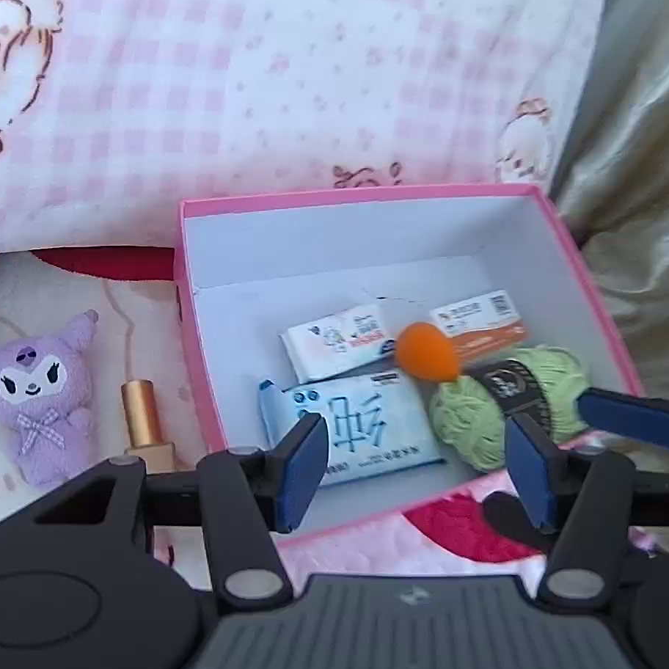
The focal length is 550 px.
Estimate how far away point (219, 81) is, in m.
0.325
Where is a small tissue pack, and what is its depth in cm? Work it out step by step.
Position in the image: (378, 429)
Edges: (341, 378), (359, 478)
Apparent size = sqrt((359 - 341)^2 + (478 - 378)^2) = 102 px
Physical size ≈ 7.2 cm
Depth = focal length * physical size / apparent size = 550 * 7.2 / 102 = 38.8 cm
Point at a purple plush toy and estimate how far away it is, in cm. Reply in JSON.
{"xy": [37, 383], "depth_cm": 27.9}
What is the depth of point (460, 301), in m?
0.445
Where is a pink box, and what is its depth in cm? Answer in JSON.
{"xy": [260, 267], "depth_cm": 40.5}
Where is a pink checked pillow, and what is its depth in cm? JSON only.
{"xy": [97, 39], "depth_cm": 24.9}
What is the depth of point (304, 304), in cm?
42.6
